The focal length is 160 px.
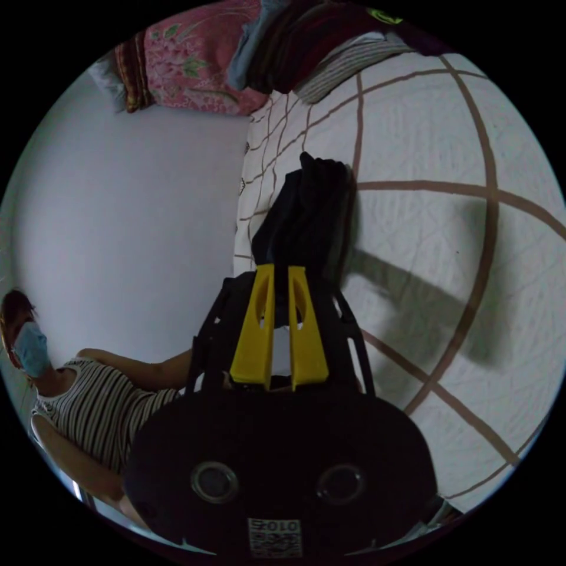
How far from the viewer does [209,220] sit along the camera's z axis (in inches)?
34.26

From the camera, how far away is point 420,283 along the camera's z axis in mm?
156

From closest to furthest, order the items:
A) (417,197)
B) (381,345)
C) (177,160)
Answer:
1. (417,197)
2. (381,345)
3. (177,160)

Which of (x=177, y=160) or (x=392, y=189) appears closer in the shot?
(x=392, y=189)

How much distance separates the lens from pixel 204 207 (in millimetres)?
831

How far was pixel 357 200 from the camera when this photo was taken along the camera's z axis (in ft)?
0.75

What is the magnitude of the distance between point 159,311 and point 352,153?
1204mm

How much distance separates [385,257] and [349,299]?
0.297 feet

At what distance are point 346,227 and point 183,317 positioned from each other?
1.09 meters

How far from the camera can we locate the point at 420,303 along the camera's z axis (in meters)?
0.16

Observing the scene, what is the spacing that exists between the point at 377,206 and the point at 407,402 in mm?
280

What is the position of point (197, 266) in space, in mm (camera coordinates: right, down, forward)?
(-533, -144, 921)

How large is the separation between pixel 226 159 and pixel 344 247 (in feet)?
3.23

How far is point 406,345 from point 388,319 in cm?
4.3

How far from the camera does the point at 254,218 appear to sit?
2.368 ft

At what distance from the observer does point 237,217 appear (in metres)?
0.93

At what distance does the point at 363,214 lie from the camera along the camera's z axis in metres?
0.22

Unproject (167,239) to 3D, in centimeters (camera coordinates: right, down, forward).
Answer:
(-67.7, -28.9, 78.7)

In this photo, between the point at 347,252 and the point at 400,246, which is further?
the point at 347,252

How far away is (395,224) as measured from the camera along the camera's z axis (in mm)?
178

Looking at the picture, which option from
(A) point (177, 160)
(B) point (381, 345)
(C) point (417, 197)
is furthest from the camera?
(A) point (177, 160)

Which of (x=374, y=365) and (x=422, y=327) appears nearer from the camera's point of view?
(x=422, y=327)

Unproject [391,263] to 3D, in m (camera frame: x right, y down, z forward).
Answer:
(0.143, -0.034, 0.190)
